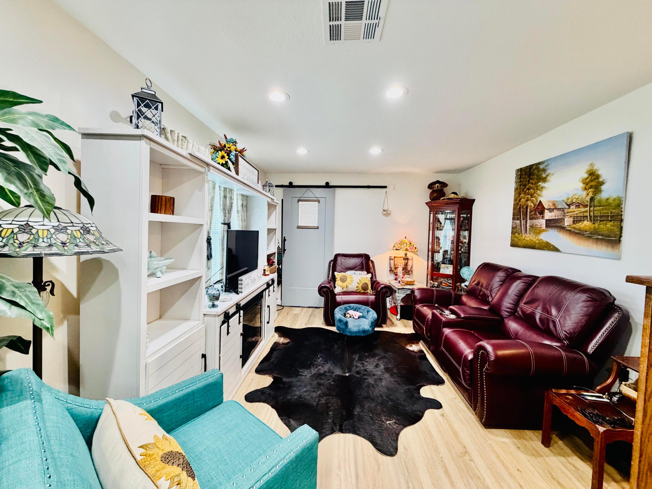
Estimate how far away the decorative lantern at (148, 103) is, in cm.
140.2
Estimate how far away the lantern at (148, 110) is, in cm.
140.2
